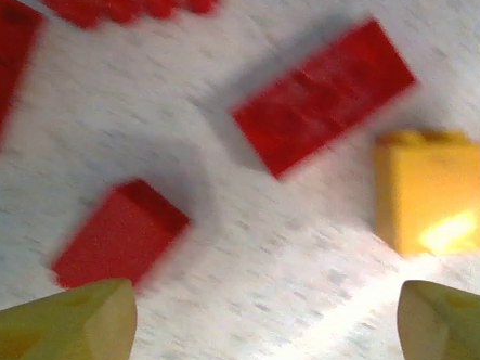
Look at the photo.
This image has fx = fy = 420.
Operator: Would pushing the red lego near x=349, y=80 to the right, as seen from the camera, move it toward the yellow lego near x=430, y=192?
Robot: yes
Operator: If this photo were flipped top-to-bottom, would the yellow lego near x=430, y=192 be to the right or left of the red lego near x=349, y=80?
Robot: right
